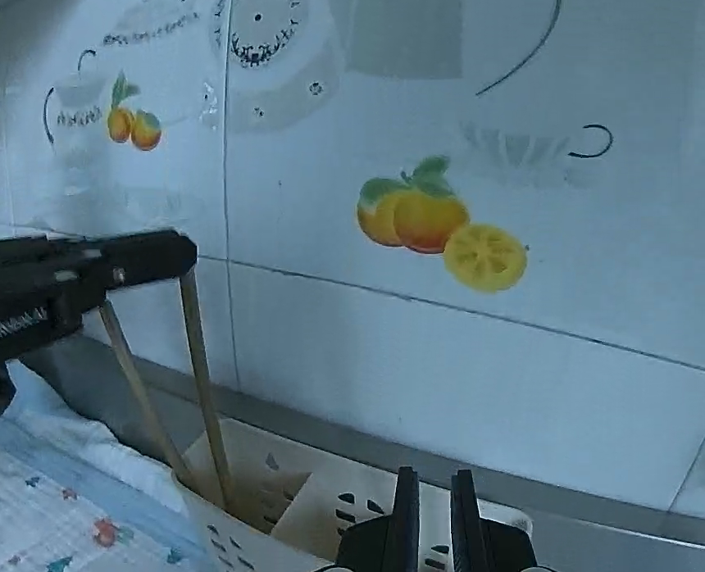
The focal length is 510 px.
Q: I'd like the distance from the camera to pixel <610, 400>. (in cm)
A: Pixel <610, 400> sits about 26 cm away.
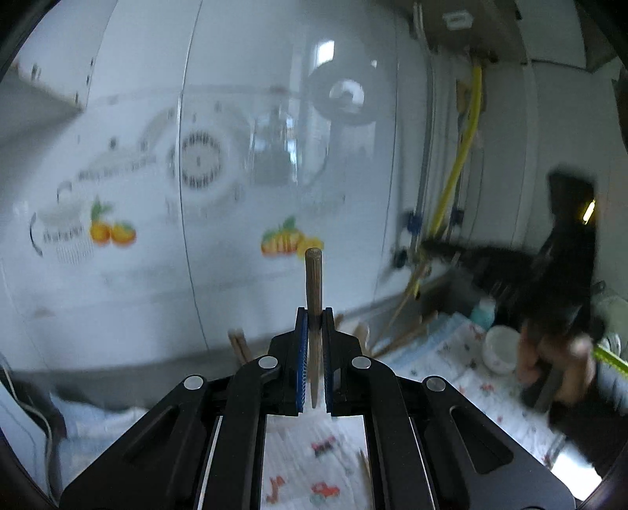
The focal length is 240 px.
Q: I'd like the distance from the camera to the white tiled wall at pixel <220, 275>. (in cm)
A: The white tiled wall at pixel <220, 275> sits about 30 cm away.
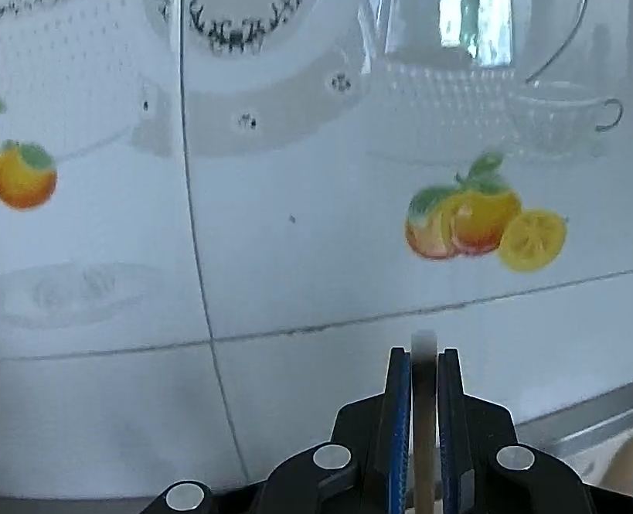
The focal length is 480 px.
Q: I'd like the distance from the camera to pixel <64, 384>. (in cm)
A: Pixel <64, 384> sits about 22 cm away.
